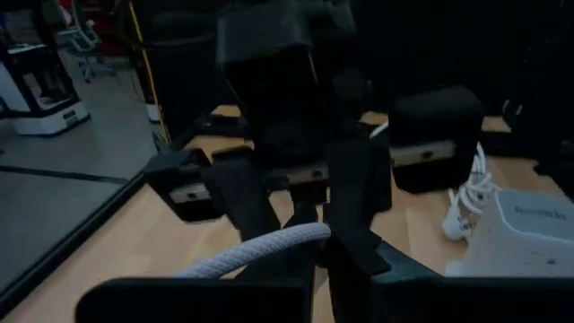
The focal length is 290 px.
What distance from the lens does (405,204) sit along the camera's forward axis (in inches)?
19.44

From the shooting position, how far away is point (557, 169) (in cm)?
55.7

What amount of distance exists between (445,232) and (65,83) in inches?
147.65

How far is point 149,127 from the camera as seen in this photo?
292.6 centimetres

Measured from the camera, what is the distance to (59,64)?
2877 mm

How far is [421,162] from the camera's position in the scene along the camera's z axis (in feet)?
0.544

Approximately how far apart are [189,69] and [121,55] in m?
3.695

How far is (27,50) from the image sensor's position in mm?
2597

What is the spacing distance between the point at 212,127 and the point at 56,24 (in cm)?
487.0

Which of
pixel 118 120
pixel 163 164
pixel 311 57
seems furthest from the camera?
pixel 118 120

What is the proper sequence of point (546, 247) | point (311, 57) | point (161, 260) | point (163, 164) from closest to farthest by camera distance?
point (311, 57), point (163, 164), point (546, 247), point (161, 260)

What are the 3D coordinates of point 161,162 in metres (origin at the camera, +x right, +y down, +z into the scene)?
(-0.077, -0.001, 0.174)

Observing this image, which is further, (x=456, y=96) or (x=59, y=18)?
(x=59, y=18)

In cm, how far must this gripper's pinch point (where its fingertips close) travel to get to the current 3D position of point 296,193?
7.1

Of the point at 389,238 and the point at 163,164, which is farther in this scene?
the point at 389,238

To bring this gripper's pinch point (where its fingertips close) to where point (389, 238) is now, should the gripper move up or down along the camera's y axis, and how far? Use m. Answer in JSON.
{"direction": "down", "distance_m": 0.092}

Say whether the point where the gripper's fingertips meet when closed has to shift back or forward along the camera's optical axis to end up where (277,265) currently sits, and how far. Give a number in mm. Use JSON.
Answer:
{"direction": "back", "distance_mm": 48}

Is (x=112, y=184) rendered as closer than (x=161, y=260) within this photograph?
No

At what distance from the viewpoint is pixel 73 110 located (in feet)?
10.059

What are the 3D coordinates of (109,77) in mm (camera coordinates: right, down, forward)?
(-2780, -1337, 4465)

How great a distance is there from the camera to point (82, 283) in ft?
1.266

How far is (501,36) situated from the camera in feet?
2.500

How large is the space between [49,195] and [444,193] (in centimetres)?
253.6

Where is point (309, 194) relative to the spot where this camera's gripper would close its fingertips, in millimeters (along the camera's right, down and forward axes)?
(3, 0, 71)

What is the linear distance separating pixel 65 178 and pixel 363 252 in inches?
110.02

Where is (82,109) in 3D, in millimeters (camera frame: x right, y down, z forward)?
(-2280, -596, 3181)

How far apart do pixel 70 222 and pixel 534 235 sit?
2261mm
